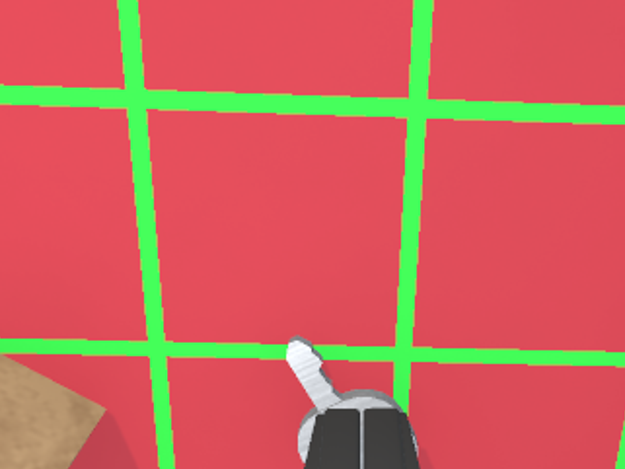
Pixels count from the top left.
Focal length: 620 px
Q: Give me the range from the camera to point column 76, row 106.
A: Estimated at 13.0 centimetres.
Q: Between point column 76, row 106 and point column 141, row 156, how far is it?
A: Best guess: 1.6 centimetres.
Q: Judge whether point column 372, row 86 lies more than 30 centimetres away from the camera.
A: No.
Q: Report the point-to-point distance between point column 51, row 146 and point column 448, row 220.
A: About 8.4 centimetres, straight-line.
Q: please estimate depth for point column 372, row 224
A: Somewhere near 13.3 centimetres.
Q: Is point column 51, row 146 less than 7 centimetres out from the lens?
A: No.
